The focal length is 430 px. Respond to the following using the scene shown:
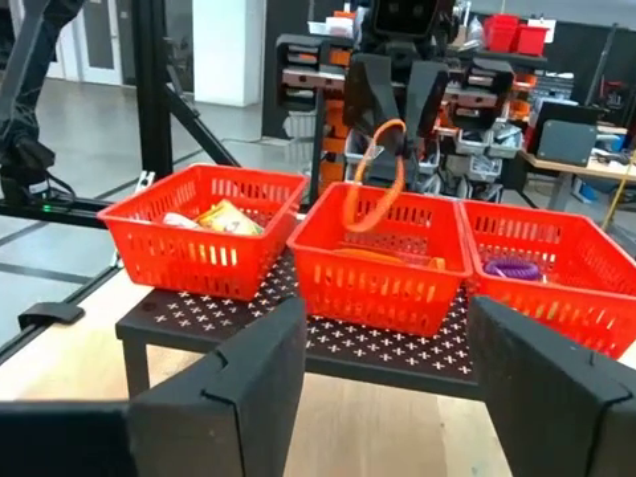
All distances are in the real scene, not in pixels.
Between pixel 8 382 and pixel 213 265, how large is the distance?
10.53 inches

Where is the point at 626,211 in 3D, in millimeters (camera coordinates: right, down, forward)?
(2988, -263, 3912)

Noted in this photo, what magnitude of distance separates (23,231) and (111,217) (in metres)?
2.77

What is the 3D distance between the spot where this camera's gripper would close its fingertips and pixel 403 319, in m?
0.17

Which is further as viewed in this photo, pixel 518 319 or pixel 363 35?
pixel 363 35

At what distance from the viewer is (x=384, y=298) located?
10.59 inches

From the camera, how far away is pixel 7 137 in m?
0.67

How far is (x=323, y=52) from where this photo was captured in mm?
328

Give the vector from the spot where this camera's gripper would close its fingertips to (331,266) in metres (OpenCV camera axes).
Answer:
(-0.008, -0.001, 0.157)

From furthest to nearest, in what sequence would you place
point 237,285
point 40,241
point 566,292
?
point 40,241
point 237,285
point 566,292

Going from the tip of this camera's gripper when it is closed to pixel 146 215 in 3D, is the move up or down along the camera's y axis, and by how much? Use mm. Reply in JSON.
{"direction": "up", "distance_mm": 37}

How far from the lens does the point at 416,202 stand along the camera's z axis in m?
0.38

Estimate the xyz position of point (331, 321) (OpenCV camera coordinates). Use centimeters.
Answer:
(1.0, 5.6, 28.9)

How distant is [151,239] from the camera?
0.940ft

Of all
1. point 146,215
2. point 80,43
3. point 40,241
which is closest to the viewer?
point 146,215

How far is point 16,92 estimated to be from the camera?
0.69 meters

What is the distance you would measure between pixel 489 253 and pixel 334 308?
181 millimetres

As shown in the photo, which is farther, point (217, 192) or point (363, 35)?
point (217, 192)

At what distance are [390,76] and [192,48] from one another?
515.9 cm

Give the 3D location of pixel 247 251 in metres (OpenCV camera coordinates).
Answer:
(-0.045, 0.008, 0.279)

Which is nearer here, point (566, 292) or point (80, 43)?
point (566, 292)

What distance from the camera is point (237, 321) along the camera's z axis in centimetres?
28.3

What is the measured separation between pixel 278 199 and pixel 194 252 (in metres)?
0.14

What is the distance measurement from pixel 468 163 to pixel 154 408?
226.0 centimetres

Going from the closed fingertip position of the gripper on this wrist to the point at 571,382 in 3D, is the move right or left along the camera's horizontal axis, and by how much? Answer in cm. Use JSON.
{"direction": "right", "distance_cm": 2.1}

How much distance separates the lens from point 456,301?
321 millimetres

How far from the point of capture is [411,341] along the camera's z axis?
10.83 inches
